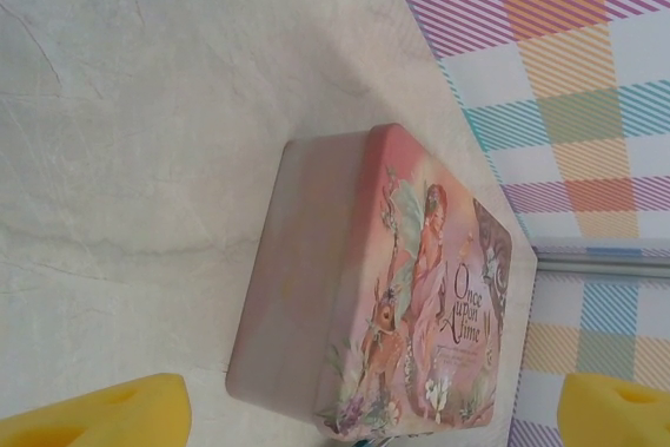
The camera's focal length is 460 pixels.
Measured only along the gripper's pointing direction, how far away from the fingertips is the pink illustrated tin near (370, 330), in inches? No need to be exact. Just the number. 5
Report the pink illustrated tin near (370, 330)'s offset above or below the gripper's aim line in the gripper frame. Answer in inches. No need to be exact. down 4
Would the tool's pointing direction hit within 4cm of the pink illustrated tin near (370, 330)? No
